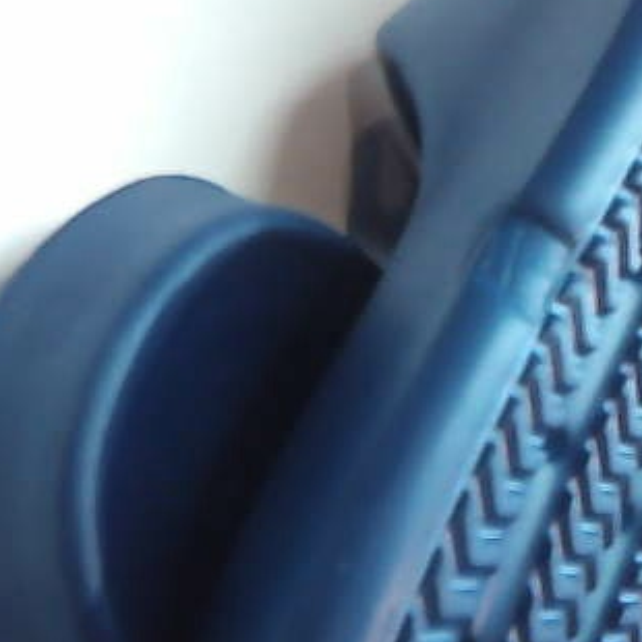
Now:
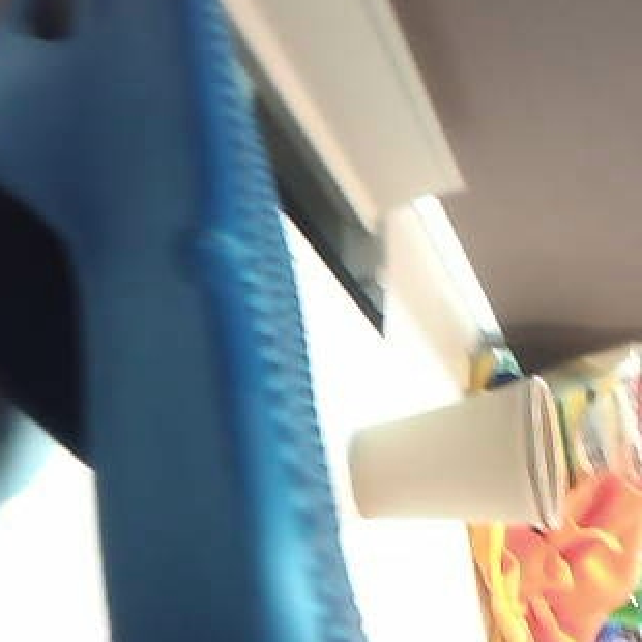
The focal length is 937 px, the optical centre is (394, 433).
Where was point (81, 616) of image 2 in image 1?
hidden
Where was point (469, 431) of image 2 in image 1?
out of view
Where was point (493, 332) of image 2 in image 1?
out of view
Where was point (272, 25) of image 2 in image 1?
out of view
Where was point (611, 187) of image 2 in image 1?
out of view
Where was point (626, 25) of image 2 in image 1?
out of view
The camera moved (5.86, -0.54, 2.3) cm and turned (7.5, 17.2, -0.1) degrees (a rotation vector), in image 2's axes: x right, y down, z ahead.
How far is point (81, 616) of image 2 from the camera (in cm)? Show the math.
In image 1: hidden, so can't triangulate
Estimated depth ≈ 25.6 cm
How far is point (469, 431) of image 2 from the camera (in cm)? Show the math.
In image 1: out of view, so can't triangulate
Estimated depth ≈ 46.0 cm
